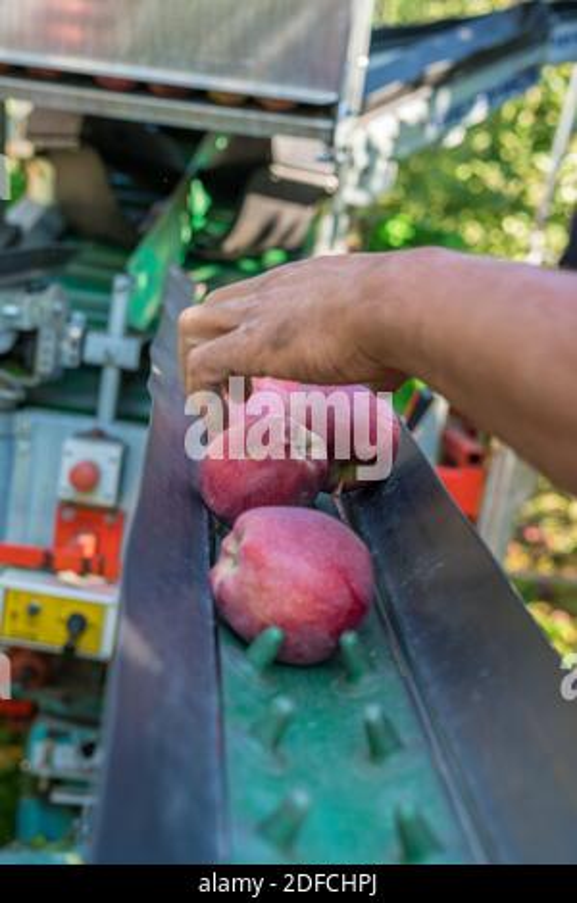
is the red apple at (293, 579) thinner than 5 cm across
no

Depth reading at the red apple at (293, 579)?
92.1 cm

